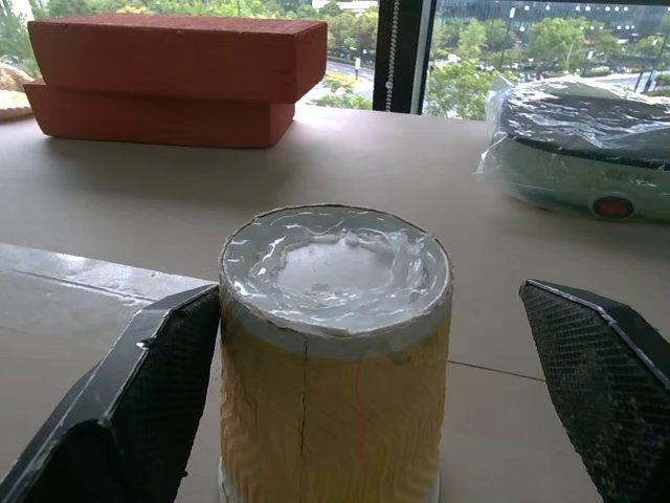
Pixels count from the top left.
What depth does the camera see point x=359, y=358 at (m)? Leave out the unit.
0.077
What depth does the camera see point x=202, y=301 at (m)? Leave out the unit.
0.089
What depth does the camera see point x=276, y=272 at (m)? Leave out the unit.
0.091
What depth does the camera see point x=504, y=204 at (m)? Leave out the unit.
0.313
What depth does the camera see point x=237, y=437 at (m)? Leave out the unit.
0.094
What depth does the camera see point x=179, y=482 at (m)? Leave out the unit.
0.075
